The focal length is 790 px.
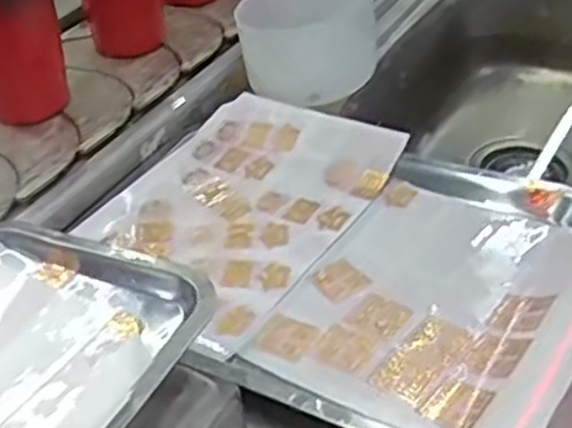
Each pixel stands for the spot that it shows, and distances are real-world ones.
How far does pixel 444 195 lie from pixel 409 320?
0.137 meters

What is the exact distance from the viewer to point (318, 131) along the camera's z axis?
685 mm

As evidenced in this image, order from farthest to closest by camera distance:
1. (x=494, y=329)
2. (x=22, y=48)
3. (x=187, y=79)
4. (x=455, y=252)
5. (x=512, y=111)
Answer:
(x=512, y=111)
(x=187, y=79)
(x=22, y=48)
(x=455, y=252)
(x=494, y=329)

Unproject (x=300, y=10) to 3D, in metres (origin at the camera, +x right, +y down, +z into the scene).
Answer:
(0.013, -0.183, 0.724)

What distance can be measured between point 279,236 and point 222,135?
0.144 metres

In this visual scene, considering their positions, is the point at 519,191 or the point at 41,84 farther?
the point at 41,84

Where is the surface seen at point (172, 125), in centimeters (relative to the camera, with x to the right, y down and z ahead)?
(-10.1, -7.9, 69.8)

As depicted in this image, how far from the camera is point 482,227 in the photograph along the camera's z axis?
0.591m

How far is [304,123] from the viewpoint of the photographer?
69.8cm

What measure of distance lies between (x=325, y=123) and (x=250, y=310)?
21.8 cm

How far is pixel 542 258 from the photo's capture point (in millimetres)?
549

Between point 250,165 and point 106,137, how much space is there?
12.7 centimetres

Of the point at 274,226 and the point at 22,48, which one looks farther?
the point at 22,48

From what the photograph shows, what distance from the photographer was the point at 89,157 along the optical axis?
2.155 feet

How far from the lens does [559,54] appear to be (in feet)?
3.680

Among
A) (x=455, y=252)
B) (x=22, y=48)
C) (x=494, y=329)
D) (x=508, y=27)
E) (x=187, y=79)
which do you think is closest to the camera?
(x=494, y=329)

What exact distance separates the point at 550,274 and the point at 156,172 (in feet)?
1.042

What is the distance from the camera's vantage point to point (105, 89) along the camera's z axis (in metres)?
0.746

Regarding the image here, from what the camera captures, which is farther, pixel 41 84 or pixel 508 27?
pixel 508 27

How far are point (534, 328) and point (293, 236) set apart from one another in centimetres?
18.7

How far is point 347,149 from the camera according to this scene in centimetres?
66.1

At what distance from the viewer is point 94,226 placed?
0.598 meters

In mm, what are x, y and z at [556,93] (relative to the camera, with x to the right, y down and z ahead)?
(293, -131, 903)
